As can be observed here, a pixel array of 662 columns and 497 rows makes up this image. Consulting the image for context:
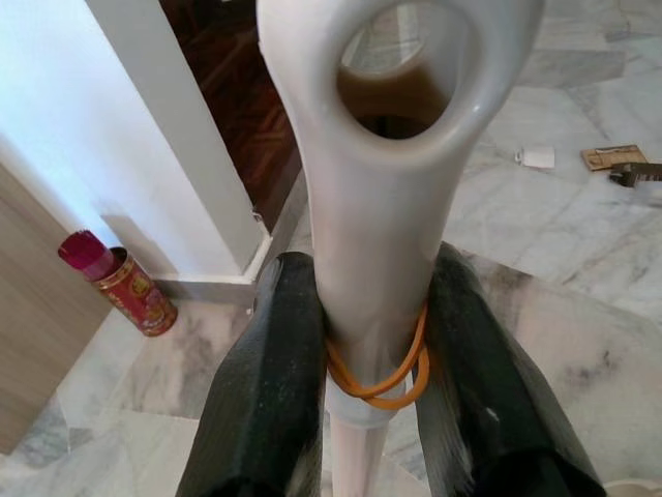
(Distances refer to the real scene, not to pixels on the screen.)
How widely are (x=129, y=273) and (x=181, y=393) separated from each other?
29.5cm

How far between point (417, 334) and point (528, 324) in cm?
91.8

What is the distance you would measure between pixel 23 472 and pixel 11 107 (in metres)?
0.755

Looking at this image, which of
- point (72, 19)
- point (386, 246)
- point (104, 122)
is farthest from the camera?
point (104, 122)

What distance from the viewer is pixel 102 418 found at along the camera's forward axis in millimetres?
945

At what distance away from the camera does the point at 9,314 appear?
0.921m

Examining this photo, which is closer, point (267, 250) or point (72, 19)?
point (72, 19)

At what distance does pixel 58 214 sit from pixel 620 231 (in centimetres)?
134.0

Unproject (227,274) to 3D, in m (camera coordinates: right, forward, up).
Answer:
(-0.264, 1.027, -0.068)

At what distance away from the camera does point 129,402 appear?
3.145 feet

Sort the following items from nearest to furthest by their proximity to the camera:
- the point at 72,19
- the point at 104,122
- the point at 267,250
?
the point at 72,19 → the point at 104,122 → the point at 267,250

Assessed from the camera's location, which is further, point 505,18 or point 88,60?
point 88,60

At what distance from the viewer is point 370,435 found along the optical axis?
0.118 metres

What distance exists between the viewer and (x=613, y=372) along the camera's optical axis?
2.652 feet

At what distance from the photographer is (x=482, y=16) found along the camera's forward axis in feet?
0.247

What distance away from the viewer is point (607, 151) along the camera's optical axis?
1.179 meters

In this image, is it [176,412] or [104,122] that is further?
[176,412]

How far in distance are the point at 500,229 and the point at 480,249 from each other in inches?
3.33

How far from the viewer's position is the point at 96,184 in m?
0.886

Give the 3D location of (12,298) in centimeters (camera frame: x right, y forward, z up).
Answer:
(-71.4, 92.7, -11.4)

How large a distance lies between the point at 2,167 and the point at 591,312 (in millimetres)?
1294

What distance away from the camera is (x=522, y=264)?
991 mm

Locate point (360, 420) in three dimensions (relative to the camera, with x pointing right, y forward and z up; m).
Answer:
(0.006, 0.108, -0.045)
